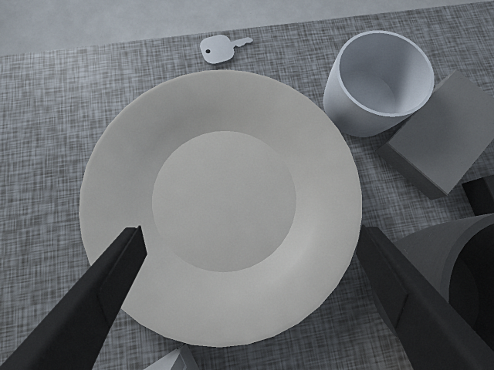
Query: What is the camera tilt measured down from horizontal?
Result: Approximately 76 deg.
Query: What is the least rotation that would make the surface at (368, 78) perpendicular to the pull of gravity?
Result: Approximately 0 deg.
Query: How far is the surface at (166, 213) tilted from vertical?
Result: Approximately 90 deg.
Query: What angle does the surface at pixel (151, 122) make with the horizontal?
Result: Approximately 31 deg.
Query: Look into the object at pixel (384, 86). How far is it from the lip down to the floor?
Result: Approximately 3.7cm.
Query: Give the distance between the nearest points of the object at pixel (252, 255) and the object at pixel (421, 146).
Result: Approximately 3.2cm.
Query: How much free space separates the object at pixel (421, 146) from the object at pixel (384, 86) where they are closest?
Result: Approximately 0.3cm.
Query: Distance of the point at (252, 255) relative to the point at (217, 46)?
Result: Approximately 17.5cm.
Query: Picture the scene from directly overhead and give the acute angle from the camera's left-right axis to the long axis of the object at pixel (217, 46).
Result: Approximately 20 deg.
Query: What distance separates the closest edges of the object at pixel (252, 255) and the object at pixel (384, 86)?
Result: Approximately 1.0cm.
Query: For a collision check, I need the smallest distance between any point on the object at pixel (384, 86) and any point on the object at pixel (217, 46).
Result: Approximately 7.4cm.
